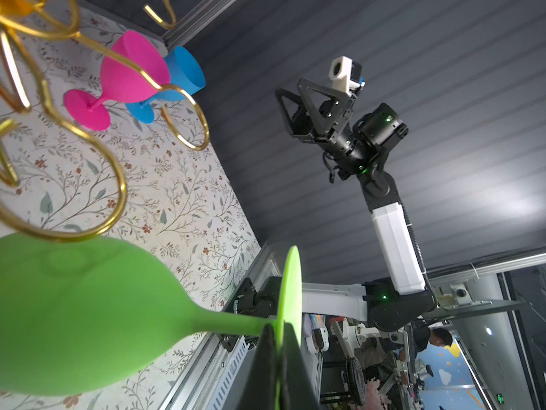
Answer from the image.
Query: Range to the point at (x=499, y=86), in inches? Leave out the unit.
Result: 22.8
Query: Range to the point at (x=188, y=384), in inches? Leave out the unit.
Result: 17.1
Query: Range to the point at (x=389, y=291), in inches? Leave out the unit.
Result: 19.0
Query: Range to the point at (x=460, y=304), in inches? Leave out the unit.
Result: 27.9
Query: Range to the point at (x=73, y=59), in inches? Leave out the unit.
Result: 17.4
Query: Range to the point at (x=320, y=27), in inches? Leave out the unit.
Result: 25.8
